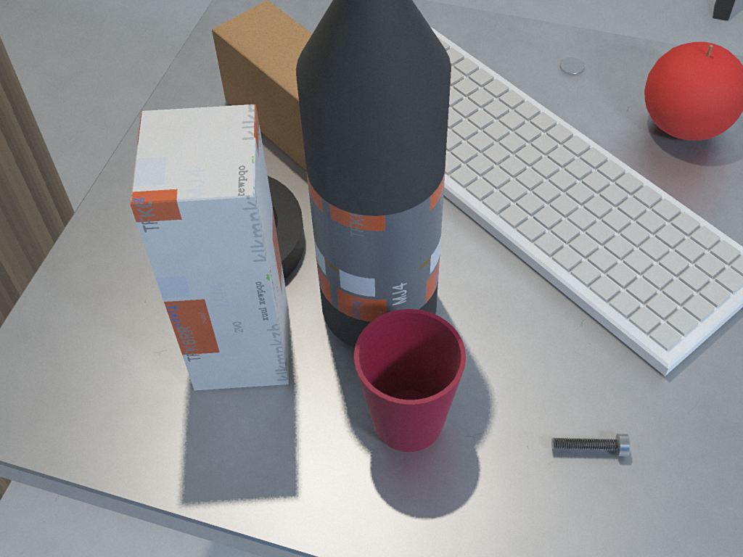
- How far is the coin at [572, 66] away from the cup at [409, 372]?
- About 14.8 inches apart.
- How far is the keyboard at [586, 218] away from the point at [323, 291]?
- About 8.8 inches apart.
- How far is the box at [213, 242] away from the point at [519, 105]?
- About 14.9 inches apart.
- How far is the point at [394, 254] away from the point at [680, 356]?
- About 9.0 inches apart.
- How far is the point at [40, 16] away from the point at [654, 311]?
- About 73.4 inches apart.
